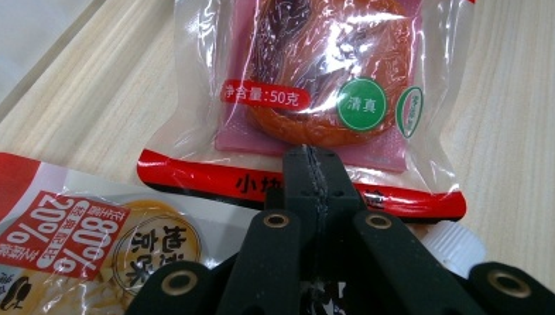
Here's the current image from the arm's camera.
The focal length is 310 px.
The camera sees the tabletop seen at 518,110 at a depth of 137 mm.
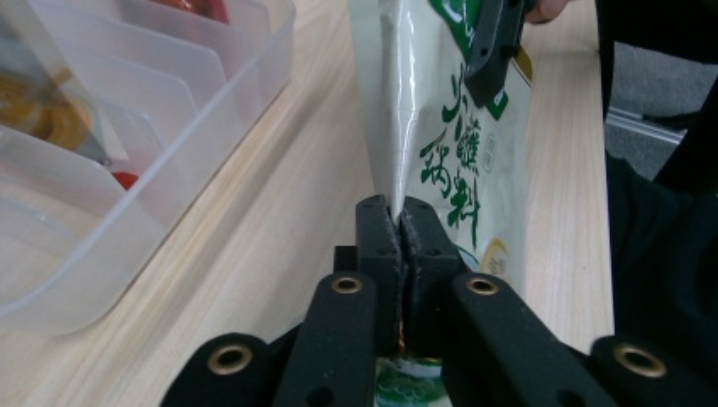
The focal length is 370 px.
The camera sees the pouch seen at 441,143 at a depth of 118 mm.
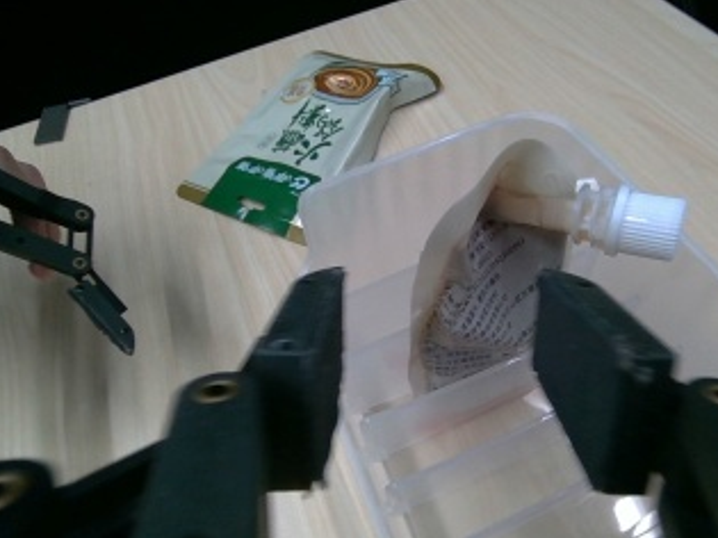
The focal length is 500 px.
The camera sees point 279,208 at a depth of 327 mm.
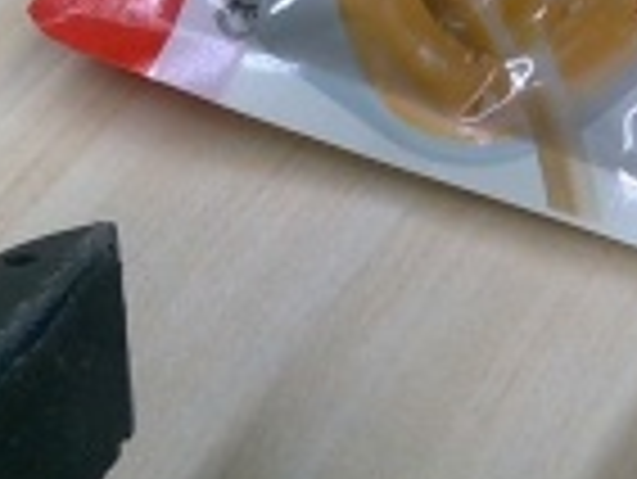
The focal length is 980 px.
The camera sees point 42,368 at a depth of 78 mm.
